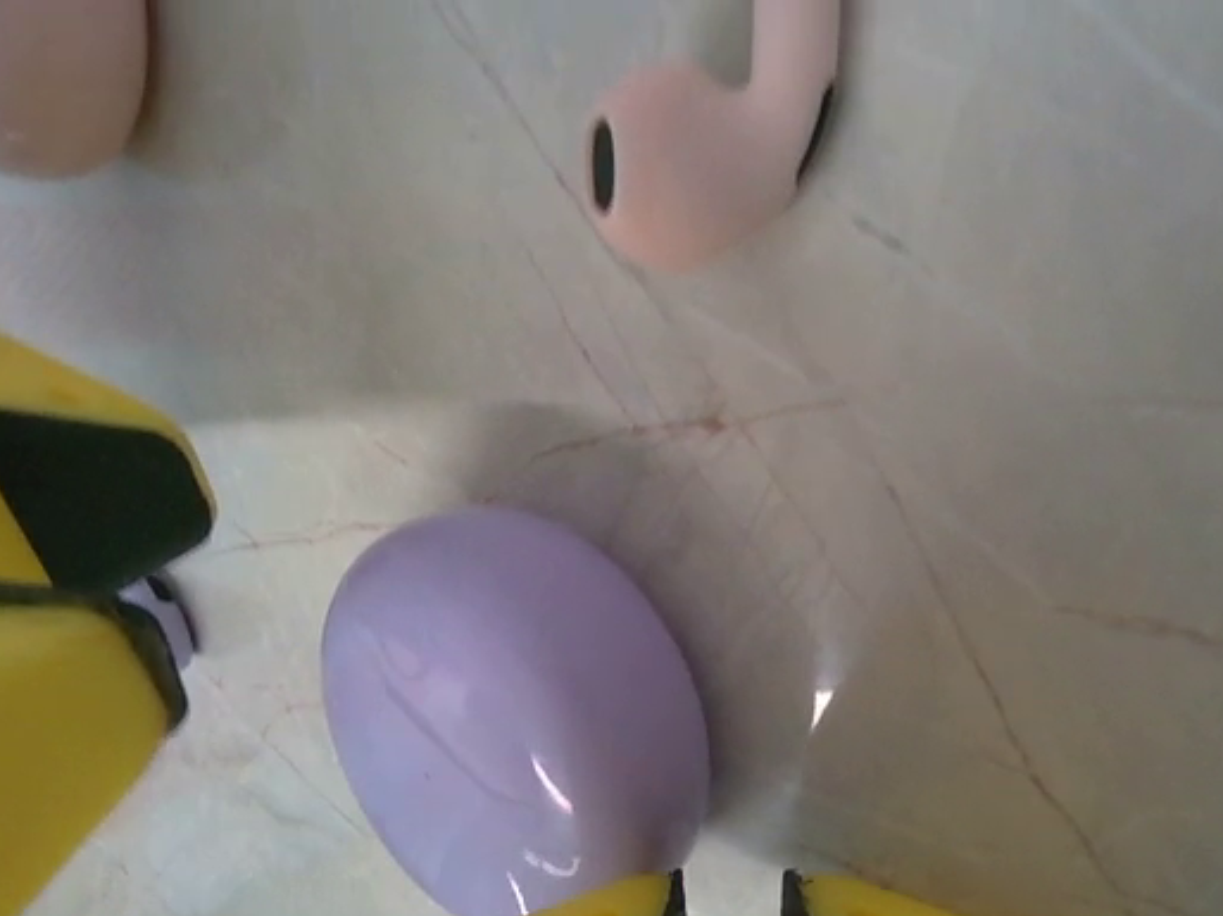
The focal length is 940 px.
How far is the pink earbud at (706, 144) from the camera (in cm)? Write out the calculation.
Actual size ≈ 2.2 cm
Opposite edges: (593, 215), (837, 62)
Apparent size = √((837 − 593)² + (215 − 62)²) = 288 px
Depth = focal length × actual size / apparent size = 940 × 2.2 / 288 = 7.2 cm
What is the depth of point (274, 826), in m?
0.175
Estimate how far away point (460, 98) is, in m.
0.095
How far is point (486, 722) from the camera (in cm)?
9.0
